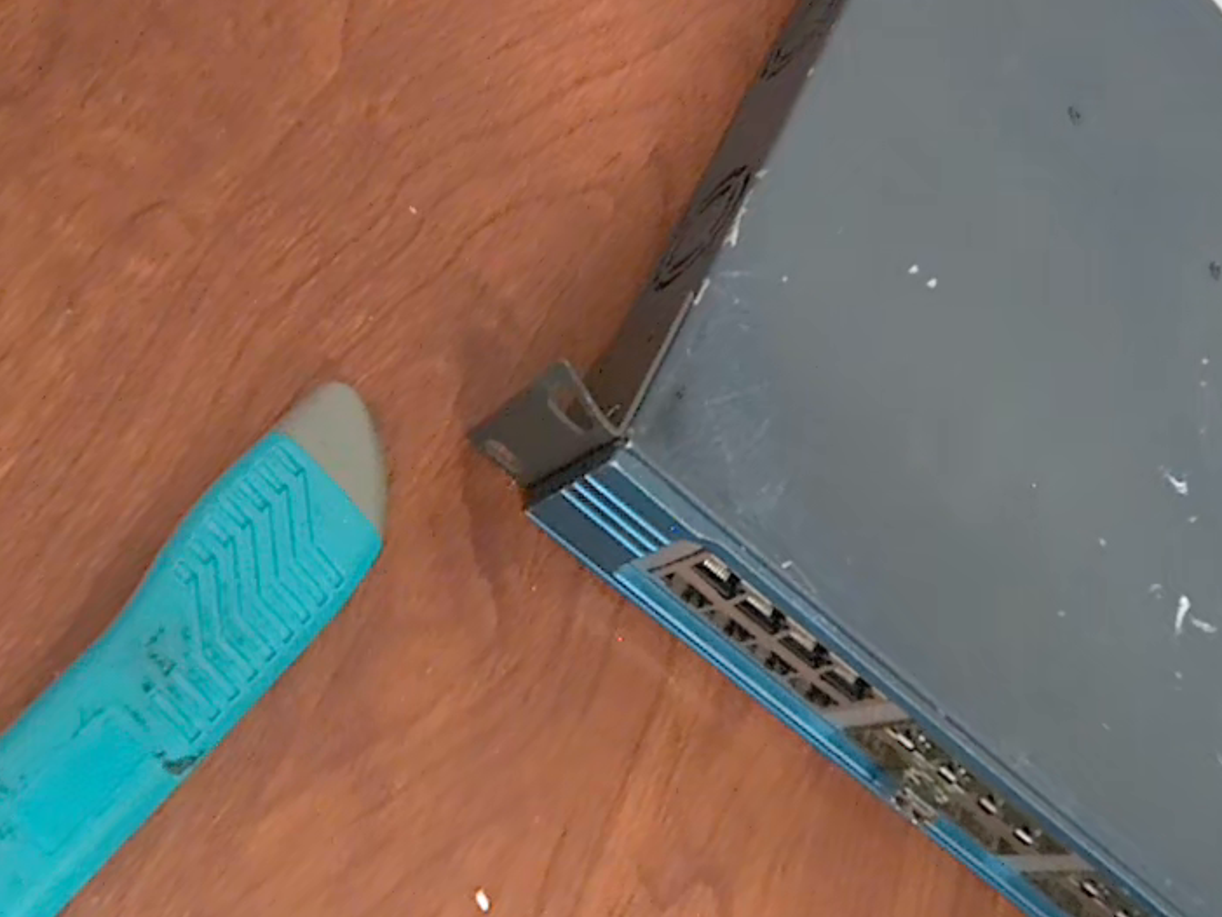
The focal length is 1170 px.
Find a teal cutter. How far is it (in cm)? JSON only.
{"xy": [272, 551], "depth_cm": 23.6}
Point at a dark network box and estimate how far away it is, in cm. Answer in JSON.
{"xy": [1050, 434], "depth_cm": 31.2}
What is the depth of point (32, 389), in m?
0.24
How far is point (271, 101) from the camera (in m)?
0.28
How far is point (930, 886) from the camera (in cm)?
31.4
